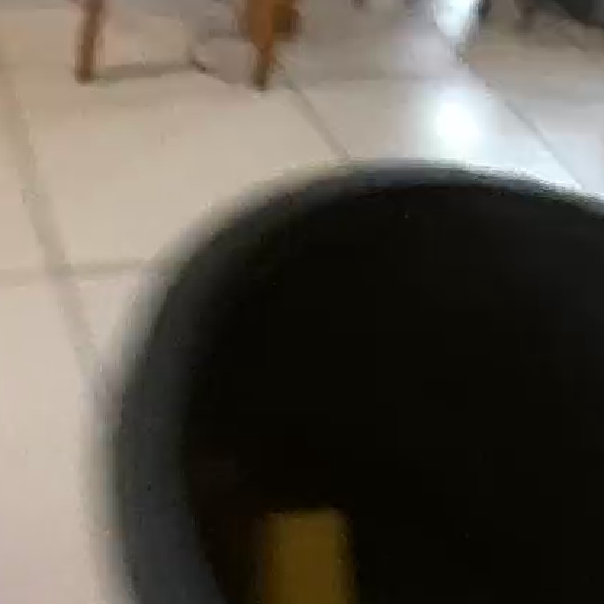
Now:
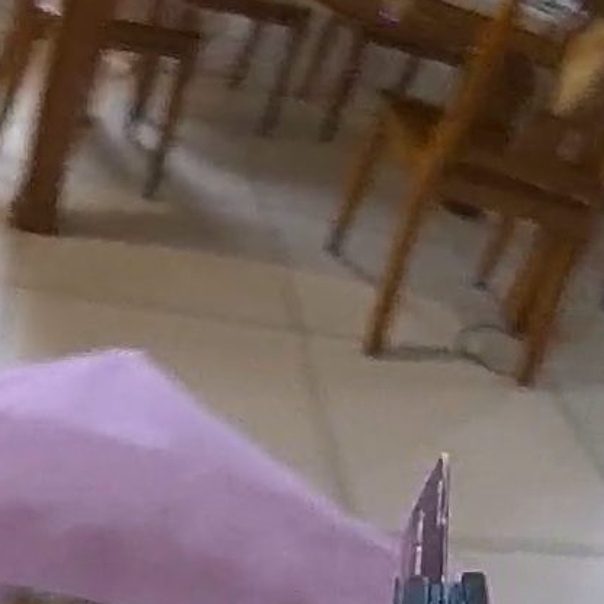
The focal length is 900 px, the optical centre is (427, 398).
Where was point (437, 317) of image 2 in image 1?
[165, 33]
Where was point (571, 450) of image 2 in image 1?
[315, 150]
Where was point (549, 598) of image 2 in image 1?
hidden
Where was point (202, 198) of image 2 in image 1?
out of view
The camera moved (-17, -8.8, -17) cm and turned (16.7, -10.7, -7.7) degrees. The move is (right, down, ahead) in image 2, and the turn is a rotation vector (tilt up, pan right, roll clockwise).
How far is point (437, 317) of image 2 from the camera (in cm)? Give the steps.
Same point in image 1: (165, 33)
Lens distortion: too large to triangulate
Depth ~ 217.2 cm
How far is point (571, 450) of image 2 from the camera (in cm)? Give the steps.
Same point in image 1: (315, 150)
Lens distortion: too large to triangulate
Depth ~ 191.9 cm
